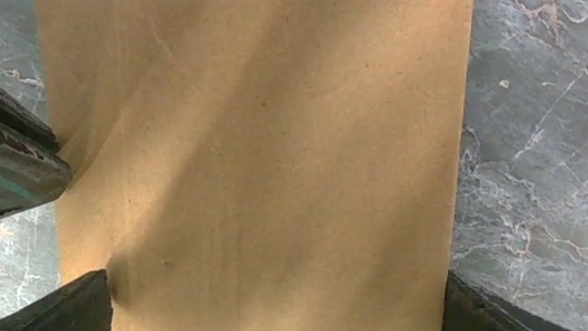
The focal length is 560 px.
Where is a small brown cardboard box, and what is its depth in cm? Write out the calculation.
Position in the image: (253, 82)
Endpoints: (66, 193), (451, 228)
Span in pixels = √((451 − 66)² + (228 − 193)²) = 387 px
Real span ≈ 9.9 cm
Distance = focal length × real span / span in pixels = 560 × 9.9 / 387 = 14.3 cm
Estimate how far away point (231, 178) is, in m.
0.140
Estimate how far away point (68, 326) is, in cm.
11.7
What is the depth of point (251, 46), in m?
0.131
